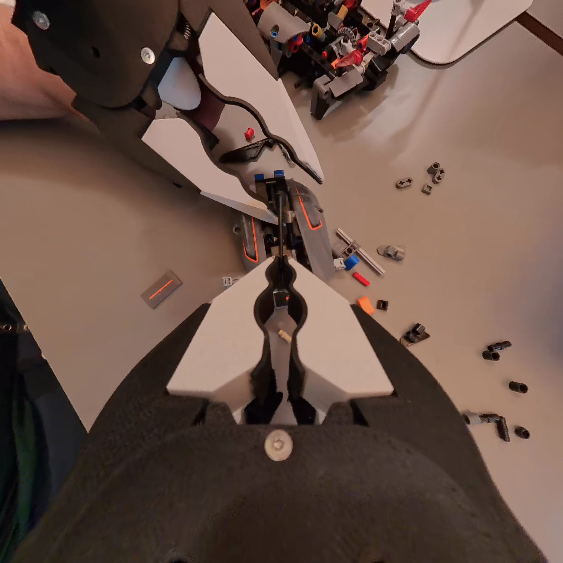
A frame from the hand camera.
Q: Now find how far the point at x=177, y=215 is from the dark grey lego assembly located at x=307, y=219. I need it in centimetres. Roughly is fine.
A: Best guess: 13 centimetres.
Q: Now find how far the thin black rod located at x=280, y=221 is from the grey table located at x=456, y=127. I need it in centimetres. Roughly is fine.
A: Best guess: 23 centimetres.
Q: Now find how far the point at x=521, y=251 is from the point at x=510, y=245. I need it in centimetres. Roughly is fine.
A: Best guess: 1 centimetre.
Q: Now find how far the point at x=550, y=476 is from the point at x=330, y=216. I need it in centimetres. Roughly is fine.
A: Best guess: 26 centimetres.
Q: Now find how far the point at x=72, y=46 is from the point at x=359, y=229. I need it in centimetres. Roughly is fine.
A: Best guess: 21 centimetres.
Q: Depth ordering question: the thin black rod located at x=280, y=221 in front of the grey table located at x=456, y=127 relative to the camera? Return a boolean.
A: true
